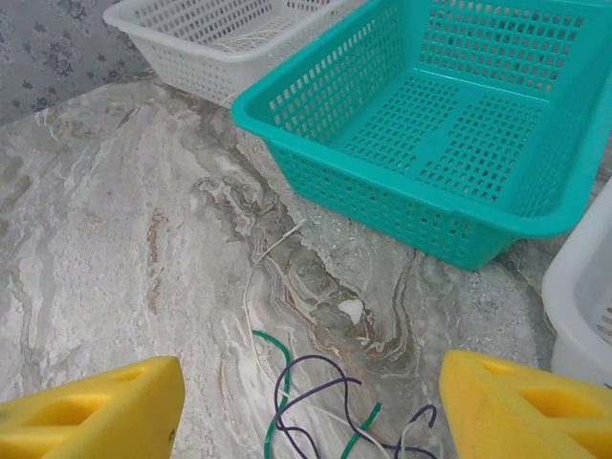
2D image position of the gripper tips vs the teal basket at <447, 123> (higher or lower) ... lower
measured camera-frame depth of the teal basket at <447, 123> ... 0.434 m
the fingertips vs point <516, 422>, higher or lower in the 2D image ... higher
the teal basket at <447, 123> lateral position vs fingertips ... right 0.163 m
